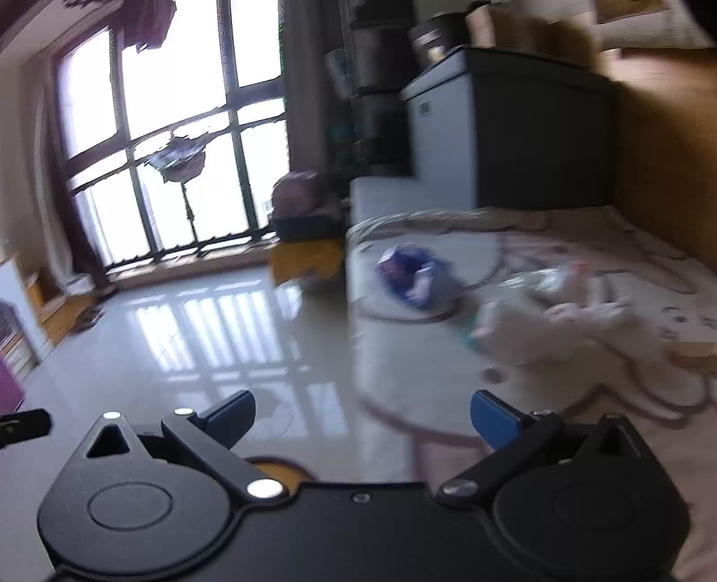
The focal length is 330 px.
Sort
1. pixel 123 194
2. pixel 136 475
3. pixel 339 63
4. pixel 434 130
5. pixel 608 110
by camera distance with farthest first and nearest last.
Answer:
1. pixel 123 194
2. pixel 339 63
3. pixel 434 130
4. pixel 608 110
5. pixel 136 475

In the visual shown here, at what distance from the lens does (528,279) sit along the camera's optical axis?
0.36m

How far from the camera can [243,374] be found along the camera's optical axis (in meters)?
1.17

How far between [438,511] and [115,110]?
2782 millimetres

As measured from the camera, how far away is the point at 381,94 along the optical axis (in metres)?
1.11

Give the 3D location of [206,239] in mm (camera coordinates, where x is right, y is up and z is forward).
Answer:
(-1119, 510, 2113)

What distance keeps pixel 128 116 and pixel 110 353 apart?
165.9 centimetres

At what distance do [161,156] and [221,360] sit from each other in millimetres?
1013

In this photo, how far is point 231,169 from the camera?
6.185 ft

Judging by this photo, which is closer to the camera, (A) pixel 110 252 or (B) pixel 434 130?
(B) pixel 434 130

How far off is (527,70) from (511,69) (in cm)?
3.6

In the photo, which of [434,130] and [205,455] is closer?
[205,455]

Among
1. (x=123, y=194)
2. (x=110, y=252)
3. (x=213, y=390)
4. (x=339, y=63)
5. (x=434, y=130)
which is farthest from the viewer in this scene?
(x=110, y=252)

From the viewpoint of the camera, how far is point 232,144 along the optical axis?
5.897 feet

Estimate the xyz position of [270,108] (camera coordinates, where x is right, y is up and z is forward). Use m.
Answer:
(-0.583, 1.239, 1.695)

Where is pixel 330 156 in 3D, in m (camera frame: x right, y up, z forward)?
(-0.198, 0.851, 1.686)

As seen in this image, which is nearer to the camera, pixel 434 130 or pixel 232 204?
pixel 434 130

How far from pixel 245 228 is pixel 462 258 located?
1944mm

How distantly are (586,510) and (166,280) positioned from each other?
2.56m

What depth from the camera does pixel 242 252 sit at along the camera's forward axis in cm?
205.4

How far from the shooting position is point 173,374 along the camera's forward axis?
1204 millimetres

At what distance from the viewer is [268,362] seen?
1.22 metres

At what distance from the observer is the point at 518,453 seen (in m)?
0.07
